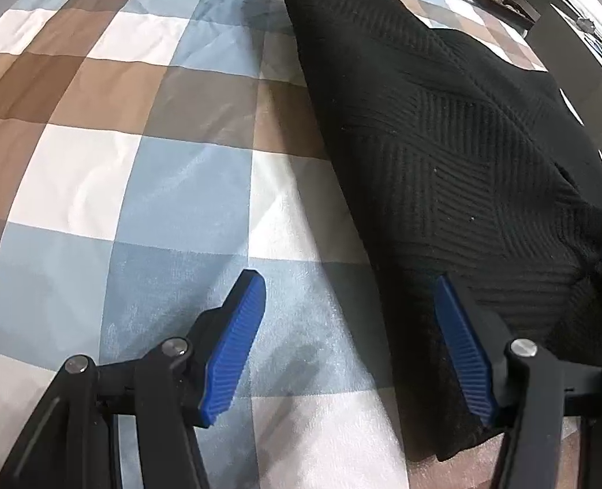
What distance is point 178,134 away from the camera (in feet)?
0.624

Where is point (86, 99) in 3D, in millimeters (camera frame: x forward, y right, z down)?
(182, -140, -83)

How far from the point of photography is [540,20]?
0.789 meters

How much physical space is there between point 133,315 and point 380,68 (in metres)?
0.204

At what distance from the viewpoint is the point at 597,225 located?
0.661 ft

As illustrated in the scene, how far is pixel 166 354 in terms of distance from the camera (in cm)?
8.0

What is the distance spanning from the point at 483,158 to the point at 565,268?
0.095m

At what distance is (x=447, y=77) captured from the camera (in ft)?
0.725

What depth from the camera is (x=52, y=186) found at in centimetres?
15.4

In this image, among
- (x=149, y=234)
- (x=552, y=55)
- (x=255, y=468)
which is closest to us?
(x=255, y=468)

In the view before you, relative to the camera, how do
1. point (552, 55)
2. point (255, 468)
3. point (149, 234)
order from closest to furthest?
point (255, 468)
point (149, 234)
point (552, 55)

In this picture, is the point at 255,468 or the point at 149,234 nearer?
the point at 255,468

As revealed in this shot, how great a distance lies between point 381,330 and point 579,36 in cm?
104.1

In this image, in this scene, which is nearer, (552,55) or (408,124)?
(408,124)

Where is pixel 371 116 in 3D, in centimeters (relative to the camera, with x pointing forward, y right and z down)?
(18.4, 3.8, -7.0)

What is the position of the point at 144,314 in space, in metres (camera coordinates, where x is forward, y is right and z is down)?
(0.144, -0.069, 0.032)

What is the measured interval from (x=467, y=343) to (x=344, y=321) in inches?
3.45

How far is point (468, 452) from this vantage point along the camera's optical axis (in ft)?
0.478

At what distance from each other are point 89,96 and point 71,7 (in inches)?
5.34

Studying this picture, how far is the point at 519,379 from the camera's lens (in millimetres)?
66

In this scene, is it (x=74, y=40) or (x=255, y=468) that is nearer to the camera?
(x=255, y=468)

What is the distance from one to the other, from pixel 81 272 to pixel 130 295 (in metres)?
0.027

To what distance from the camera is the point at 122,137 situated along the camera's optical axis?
0.588ft
